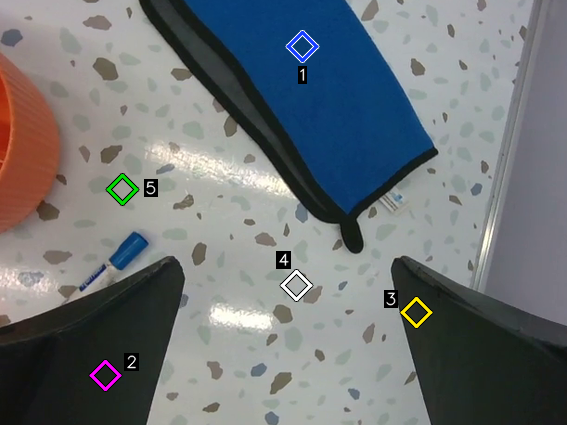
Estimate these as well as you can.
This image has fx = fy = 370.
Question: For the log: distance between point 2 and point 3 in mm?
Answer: approx 93 millimeters

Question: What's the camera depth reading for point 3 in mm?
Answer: Roughly 120 millimeters from the viewpoint.

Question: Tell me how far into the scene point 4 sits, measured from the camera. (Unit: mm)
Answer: 353 millimeters from the camera.

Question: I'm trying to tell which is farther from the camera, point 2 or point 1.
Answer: Point 1.

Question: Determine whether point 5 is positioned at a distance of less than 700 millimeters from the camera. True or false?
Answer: true

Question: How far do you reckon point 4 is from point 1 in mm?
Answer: approx 225 millimeters

